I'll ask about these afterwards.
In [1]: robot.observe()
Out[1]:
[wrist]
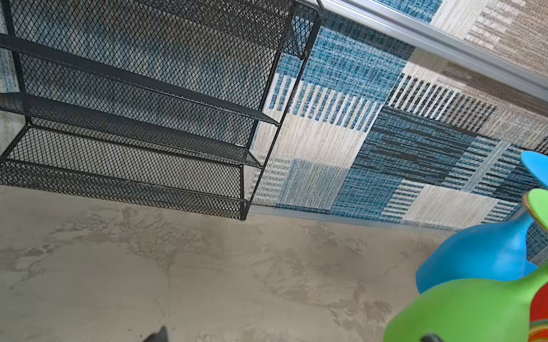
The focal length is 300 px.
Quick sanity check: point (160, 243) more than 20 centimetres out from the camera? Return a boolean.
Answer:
true
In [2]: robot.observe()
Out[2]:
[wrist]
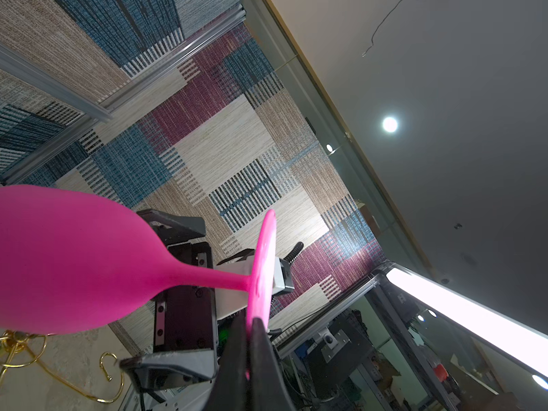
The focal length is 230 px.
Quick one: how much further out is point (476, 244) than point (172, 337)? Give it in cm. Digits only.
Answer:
189.3
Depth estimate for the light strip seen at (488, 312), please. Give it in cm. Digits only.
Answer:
59.1
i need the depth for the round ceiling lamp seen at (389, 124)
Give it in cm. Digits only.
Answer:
207.6
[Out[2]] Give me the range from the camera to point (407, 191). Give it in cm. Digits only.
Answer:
243.1
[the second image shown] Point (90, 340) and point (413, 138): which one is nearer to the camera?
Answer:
point (90, 340)
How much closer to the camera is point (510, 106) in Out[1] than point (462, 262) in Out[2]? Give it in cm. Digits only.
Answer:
178.4
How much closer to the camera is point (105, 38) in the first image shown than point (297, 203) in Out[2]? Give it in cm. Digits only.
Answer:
41.7
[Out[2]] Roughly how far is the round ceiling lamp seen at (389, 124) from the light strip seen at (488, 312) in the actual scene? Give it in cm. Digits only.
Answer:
179.6
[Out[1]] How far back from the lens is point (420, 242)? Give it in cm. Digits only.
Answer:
69.9
